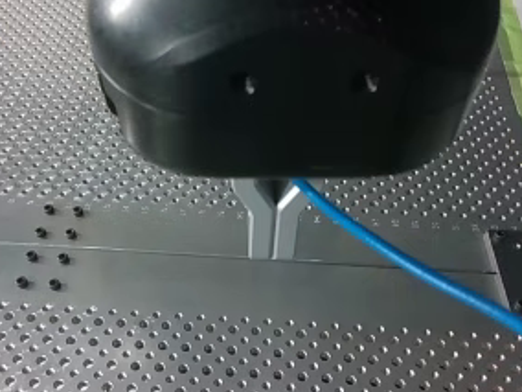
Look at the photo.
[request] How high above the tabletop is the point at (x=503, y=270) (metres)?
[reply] 0.000
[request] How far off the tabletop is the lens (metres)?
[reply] 0.437
